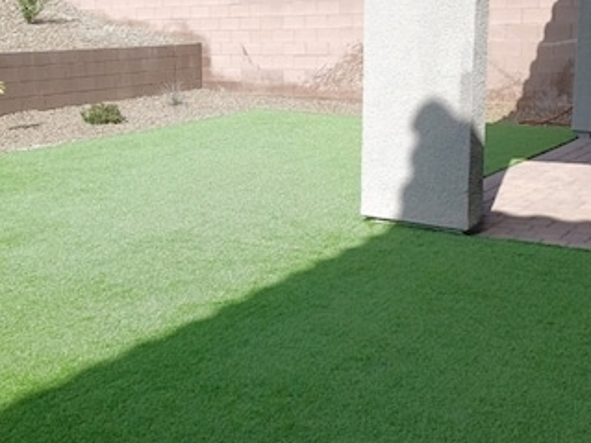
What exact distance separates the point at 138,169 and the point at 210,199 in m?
1.47

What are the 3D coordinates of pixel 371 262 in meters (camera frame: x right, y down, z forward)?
(0.45, 0.24, 4.83)

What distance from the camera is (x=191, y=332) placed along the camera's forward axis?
12.3 feet

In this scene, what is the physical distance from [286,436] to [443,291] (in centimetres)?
173

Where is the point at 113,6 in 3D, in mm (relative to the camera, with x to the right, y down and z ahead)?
(-3396, -4033, 13959)

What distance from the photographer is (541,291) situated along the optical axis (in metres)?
4.39

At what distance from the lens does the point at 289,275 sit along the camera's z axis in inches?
181

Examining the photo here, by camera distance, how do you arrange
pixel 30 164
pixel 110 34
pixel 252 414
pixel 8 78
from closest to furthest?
pixel 252 414, pixel 30 164, pixel 8 78, pixel 110 34

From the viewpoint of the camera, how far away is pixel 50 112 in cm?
1050

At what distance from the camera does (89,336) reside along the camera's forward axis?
12.1 ft

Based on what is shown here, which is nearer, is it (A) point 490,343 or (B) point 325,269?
(A) point 490,343

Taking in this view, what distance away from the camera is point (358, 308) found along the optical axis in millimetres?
4104

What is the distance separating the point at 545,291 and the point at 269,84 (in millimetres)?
9169

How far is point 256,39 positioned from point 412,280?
359 inches

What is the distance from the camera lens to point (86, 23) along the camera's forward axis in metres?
13.6

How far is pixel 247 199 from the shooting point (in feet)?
21.1

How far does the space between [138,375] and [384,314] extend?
135 centimetres

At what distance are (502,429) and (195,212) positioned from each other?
137 inches

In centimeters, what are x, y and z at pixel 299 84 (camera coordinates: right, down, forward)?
(5, -226, 1270)

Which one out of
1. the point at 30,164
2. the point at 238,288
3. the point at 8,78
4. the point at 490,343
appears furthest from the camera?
the point at 8,78

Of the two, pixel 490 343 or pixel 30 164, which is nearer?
pixel 490 343

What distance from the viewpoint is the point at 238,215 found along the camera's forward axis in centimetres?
592

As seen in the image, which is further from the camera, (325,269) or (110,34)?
(110,34)
